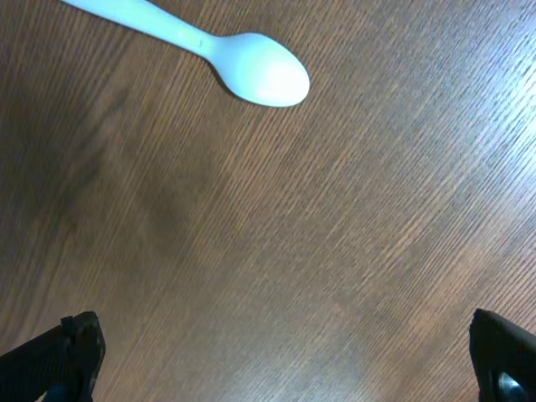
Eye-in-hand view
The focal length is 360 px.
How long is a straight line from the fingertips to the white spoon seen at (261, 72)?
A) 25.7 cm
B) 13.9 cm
B
